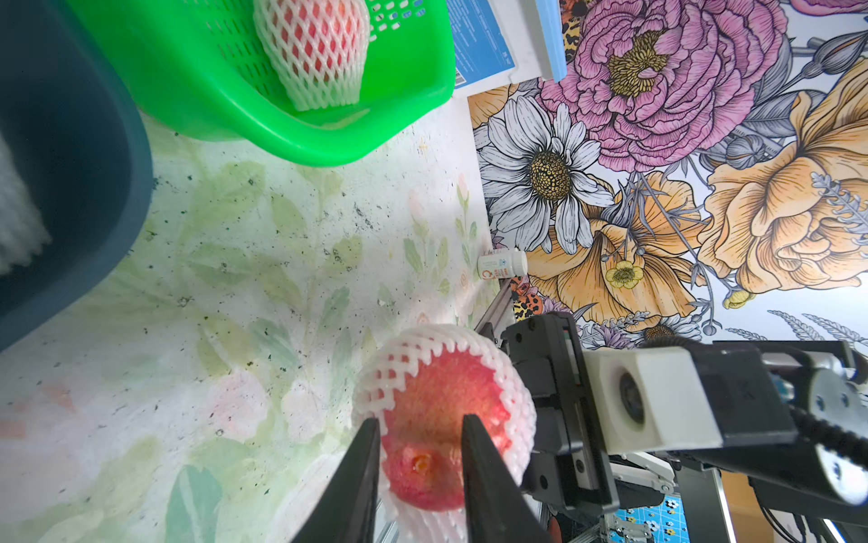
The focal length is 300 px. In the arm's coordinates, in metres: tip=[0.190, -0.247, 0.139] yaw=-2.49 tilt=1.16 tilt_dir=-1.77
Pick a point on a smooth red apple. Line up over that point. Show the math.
Smooth red apple: pixel (436, 399)
Spot straight below the gripper: (402, 430)
Offset right in the image ≈ 0.008 m
Offset up in the image ≈ 0.008 m
Image right, in the arm's axes = (cos(yaw), sin(yaw)) = (cos(-2.49), sin(-2.49)) = (-0.795, -0.606)
Image up, in the arm's axes = (-sin(yaw), cos(yaw)) = (0.606, -0.795)
Move = offset right × image right + offset up × image up = 0.008 × (-0.795, -0.606) + 0.008 × (0.606, -0.795) = (-0.002, -0.011) m
Goal = tip + move = (0.190, -0.247) + (-0.002, -0.011) = (0.188, -0.258) m
Length of the move = √((-0.002)² + (-0.011)²) = 0.011 m
Lined up before the move (within 0.02 m)? 0.011 < 0.02, so yes
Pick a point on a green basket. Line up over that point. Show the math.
Green basket: pixel (329, 146)
Spot straight below the gripper: (402, 430)
Offset right in the image ≈ -0.006 m
Offset up in the image ≈ 0.100 m
Image right, in the arm's axes = (cos(yaw), sin(yaw)) = (cos(-2.49), sin(-2.49)) = (-0.795, -0.606)
Image up, in the arm's axes = (-sin(yaw), cos(yaw)) = (0.606, -0.795)
Move = offset right × image right + offset up × image up = -0.006 × (-0.795, -0.606) + 0.100 × (0.606, -0.795) = (0.065, -0.076) m
Goal = tip + move = (0.190, -0.247) + (0.065, -0.076) = (0.255, -0.323) m
Length of the move = √(0.065² + (-0.076)²) = 0.100 m
Lined up before the move (within 0.02 m)? 0.100 ≥ 0.02, so no
